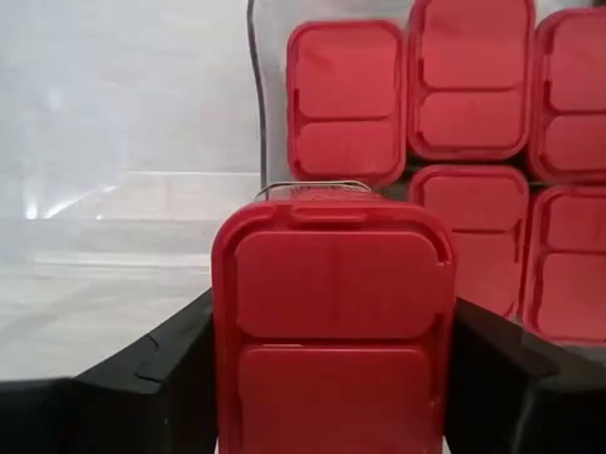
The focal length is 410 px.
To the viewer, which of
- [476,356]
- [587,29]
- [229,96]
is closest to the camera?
[476,356]

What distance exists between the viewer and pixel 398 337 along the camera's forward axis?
85 millimetres

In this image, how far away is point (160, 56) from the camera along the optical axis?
0.254 meters

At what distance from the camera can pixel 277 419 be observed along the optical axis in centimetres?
8.7

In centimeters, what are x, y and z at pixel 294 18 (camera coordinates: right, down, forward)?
(-0.5, -12.7, 24.8)

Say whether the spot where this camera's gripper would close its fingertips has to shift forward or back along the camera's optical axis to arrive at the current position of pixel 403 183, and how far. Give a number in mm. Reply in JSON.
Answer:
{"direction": "forward", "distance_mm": 56}

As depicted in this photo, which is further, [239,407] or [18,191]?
[18,191]

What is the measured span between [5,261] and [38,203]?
4.8 cm

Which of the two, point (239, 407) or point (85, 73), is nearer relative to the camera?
point (239, 407)

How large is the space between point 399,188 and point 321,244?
9.2cm

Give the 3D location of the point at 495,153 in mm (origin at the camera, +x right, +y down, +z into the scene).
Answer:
(73, -28, 160)

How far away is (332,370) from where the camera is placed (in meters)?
0.086

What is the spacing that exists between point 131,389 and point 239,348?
0.110ft

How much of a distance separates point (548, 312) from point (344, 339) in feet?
0.396

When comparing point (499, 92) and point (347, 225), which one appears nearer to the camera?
point (347, 225)

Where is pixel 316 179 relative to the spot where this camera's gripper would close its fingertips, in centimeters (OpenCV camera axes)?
(-0.1, -3.7, 5.2)

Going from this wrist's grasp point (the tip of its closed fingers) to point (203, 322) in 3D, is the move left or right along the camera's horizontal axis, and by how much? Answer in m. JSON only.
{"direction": "left", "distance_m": 0.025}

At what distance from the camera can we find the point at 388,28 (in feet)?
0.510

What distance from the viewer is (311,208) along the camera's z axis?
0.083 meters

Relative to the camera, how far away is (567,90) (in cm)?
15.7

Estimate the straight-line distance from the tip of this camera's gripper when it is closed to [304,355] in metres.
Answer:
0.026

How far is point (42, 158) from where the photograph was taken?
263 mm

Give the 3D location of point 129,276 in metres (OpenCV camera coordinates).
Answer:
(-0.117, 0.033, 0.270)

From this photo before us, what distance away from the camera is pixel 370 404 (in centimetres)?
8.7

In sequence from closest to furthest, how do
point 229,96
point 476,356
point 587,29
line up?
point 476,356 < point 587,29 < point 229,96

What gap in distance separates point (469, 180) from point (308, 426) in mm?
114

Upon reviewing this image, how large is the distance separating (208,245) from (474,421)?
21.3 cm
